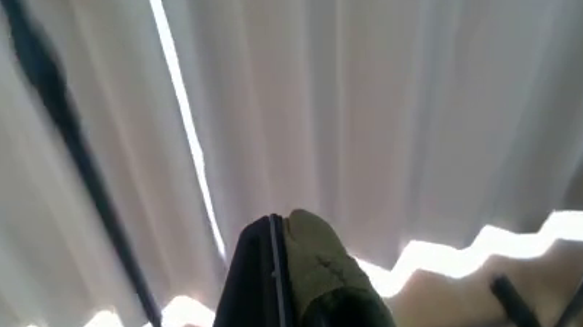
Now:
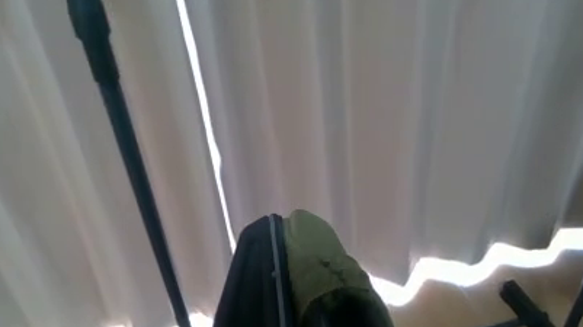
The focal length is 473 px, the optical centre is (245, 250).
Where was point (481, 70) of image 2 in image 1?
[486, 63]
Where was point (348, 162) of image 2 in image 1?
[338, 157]
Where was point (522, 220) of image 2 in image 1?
[517, 210]
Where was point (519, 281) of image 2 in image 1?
[511, 276]
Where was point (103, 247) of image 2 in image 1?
[83, 244]
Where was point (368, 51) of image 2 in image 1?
[363, 45]
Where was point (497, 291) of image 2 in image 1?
[488, 285]
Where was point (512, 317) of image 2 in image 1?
[500, 313]
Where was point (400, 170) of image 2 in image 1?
[393, 167]
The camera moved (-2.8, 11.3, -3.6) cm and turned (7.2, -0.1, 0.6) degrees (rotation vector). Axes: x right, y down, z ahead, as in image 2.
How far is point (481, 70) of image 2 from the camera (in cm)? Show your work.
Same point in image 1: (486, 63)
Lens distortion: small
Corrected for the turn = (486, 63) rotated by (-7.2, 0.1, -0.6) degrees = (476, 126)
Parallax in y = 126 - 70 = 56 px
Pixels from centre = 126 - 250 = -124 px
Depth = (focal length · move down - pixels from centre · move ahead) / parallax = (473 · 11.3 - (-124) · (-3.6)) / 56 = (5344.9 - 446.4) / 56 = 4898.5 / 56 = 87.5 cm
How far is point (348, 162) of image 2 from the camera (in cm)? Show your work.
Same point in image 1: (338, 157)
Lens distortion: small
Corrected for the turn = (338, 157) rotated by (-7.2, 0.1, -0.6) degrees = (337, 217)
Parallax in y = 217 - 162 = 55 px
Pixels from centre = 217 - 250 = -33 px
Depth = (focal length · move down - pixels from centre · move ahead) / parallax = (473 · 11.3 - (-33) · (-3.6)) / 55 = (5344.9 - 118.8) / 55 = 5226.1 / 55 = 95.0 cm
